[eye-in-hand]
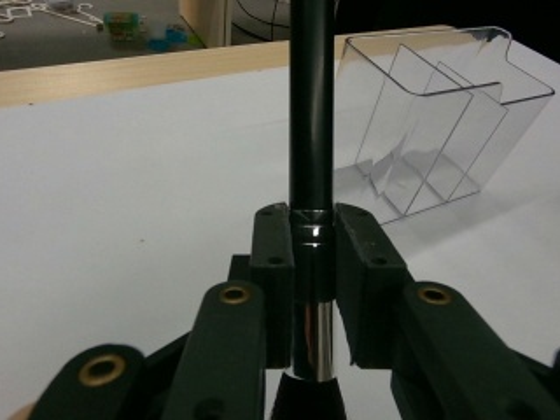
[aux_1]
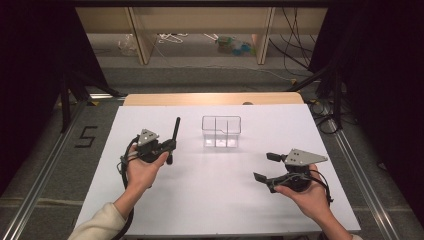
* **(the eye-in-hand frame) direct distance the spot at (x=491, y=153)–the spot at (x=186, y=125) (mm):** 223
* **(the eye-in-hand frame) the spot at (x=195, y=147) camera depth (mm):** 285
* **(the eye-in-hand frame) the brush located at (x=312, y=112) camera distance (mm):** 87
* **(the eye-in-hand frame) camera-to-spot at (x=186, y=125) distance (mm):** 303
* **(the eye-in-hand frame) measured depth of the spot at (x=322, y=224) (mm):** 89
